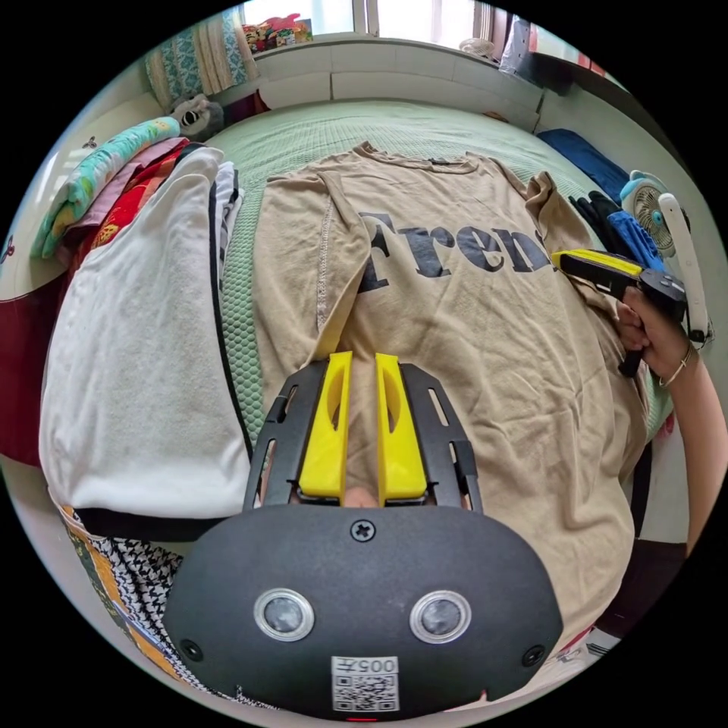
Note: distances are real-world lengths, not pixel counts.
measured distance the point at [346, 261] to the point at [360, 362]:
9.7 cm
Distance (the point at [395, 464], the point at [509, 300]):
20.6 cm
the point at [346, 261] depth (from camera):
18.2 cm
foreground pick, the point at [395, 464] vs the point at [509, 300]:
the point at [395, 464]
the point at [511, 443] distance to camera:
14.5 cm
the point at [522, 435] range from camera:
14.7 cm
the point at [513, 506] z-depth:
13.6 cm
